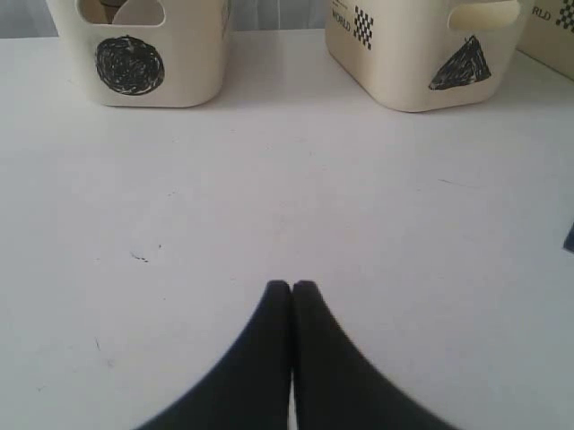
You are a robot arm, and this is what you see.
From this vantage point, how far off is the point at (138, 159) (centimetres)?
40.9
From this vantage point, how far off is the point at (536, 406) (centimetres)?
23.0
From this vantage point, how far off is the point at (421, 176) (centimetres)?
39.7
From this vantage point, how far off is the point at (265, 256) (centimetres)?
31.1
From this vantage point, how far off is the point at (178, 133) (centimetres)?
44.7
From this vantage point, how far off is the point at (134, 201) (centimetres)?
36.0
